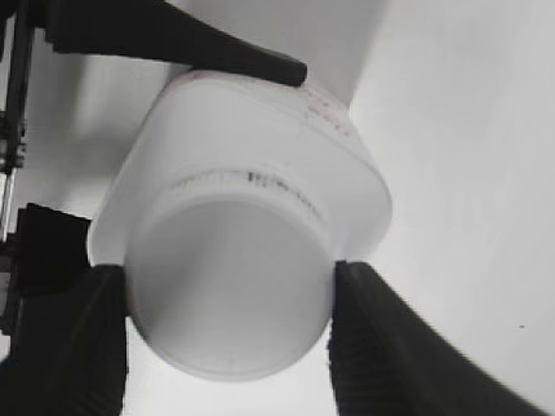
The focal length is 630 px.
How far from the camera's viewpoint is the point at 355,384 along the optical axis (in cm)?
10.5

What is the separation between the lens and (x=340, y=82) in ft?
0.709

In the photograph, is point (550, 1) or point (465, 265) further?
point (465, 265)

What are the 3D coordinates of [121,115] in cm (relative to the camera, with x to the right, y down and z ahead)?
(-5.4, -3.2, 21.8)

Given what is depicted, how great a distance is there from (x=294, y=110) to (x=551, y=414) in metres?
0.212

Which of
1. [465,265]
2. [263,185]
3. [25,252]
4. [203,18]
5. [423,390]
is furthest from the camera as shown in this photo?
[465,265]

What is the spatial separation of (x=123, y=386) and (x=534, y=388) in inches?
8.35

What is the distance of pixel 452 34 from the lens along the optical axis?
0.214 meters

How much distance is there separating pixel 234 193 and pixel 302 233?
0.013 meters

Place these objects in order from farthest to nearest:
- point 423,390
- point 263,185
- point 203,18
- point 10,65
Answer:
1. point 203,18
2. point 10,65
3. point 263,185
4. point 423,390

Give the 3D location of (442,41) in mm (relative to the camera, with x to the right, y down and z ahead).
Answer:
(55, -56, 215)

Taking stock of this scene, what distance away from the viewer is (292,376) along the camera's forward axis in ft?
0.852

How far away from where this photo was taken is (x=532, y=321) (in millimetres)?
260

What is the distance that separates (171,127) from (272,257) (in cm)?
3.7

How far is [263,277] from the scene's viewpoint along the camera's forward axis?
4.25 inches

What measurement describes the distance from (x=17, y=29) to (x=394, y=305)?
10.3 cm

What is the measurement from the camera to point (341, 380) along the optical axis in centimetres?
11.4

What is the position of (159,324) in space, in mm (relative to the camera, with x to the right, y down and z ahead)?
(-20, 20, 108)

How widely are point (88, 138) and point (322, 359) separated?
0.125 meters

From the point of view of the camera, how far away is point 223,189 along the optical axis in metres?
0.103

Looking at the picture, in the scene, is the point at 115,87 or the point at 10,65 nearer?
the point at 10,65

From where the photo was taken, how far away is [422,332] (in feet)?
0.309

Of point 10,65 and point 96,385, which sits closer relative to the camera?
point 96,385
